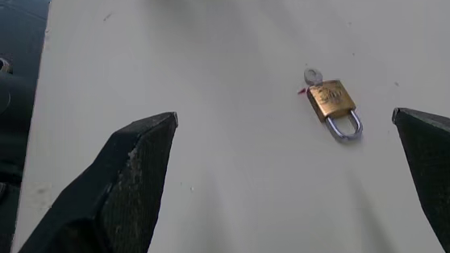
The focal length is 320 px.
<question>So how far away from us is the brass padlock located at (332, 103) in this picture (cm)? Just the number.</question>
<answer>19.7</answer>
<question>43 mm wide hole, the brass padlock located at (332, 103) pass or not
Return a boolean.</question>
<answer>True</answer>
